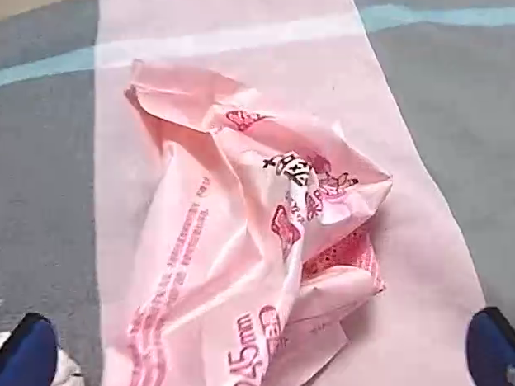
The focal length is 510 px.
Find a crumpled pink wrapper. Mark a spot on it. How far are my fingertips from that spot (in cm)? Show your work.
Where the fingertips would meet: at (270, 313), depth ≈ 12.9 cm
Crumpled pink wrapper: at (248, 290), depth ≈ 11.8 cm
Ahead = object depth − fingertip depth = 11.8 − 12.9 = -1.1 cm
Right of the fingertips ≈ -0.5 cm
Down from the fingertips ≈ -0.9 cm
Total distance = √(ahead² + right² + down²) = √((-1.1)² + (-0.5)² + (-0.9)²) = 1.5 cm
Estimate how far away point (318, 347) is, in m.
0.149
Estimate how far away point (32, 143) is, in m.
0.206
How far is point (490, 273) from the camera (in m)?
0.166
